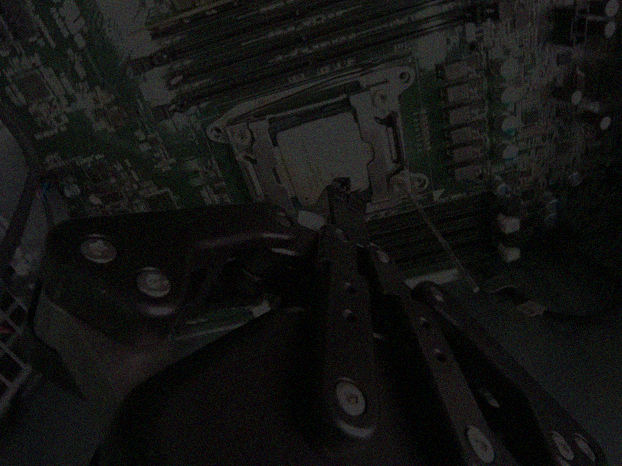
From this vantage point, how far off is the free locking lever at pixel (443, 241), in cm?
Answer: 21.6
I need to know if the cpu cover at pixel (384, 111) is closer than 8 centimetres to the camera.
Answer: No
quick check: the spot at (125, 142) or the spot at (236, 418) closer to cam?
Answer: spot at (236, 418)
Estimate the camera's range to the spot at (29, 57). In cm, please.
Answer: 17.2
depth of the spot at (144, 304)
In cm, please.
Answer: 6.6
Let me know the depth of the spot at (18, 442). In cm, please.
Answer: 22.1
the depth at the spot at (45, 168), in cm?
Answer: 19.8
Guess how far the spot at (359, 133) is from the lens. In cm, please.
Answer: 18.6
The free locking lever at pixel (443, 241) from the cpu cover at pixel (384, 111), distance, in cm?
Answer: 8.1
